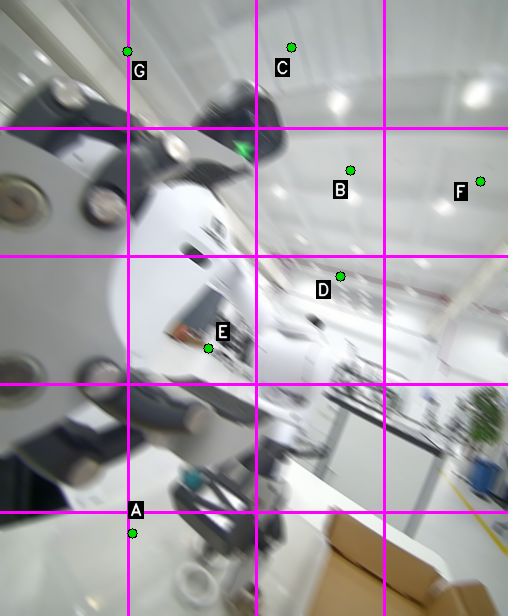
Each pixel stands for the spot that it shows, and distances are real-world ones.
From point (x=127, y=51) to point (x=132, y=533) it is 6.96 m.
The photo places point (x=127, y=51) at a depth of 4.28 m.
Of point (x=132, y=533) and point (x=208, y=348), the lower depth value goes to point (x=132, y=533).
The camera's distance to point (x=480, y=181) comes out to 3.41 m.
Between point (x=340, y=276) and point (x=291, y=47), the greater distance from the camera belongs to point (x=340, y=276).
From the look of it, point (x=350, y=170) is 4.30 m from the camera.
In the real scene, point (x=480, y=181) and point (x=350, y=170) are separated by 2.04 m, point to point.
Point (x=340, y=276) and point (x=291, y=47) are 5.23 m apart.
